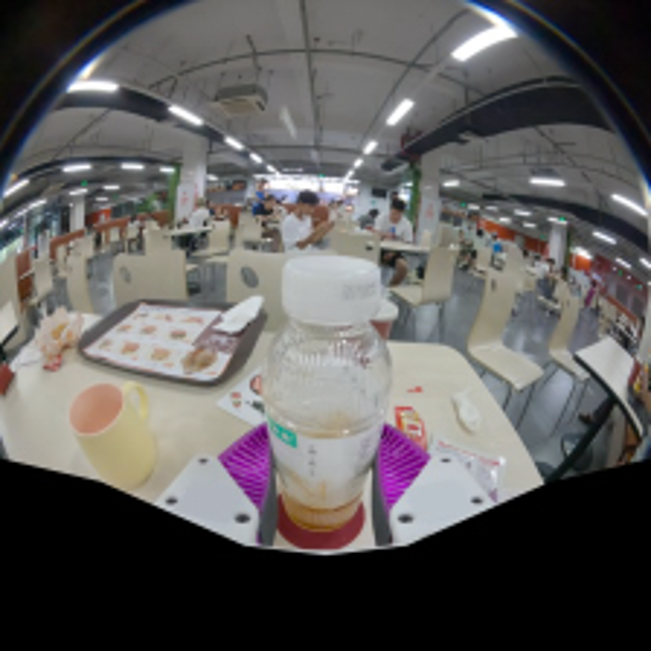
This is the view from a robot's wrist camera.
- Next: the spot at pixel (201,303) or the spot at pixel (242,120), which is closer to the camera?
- the spot at pixel (201,303)
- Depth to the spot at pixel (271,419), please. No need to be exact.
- 0.09 metres
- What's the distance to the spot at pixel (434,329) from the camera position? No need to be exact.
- 2.65 metres
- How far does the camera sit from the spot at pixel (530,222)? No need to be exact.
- 5.65 metres
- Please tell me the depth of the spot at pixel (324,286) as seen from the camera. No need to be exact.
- 0.07 metres
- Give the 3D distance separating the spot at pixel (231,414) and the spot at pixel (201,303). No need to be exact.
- 0.39 metres
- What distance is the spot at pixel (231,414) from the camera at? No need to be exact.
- 0.31 metres
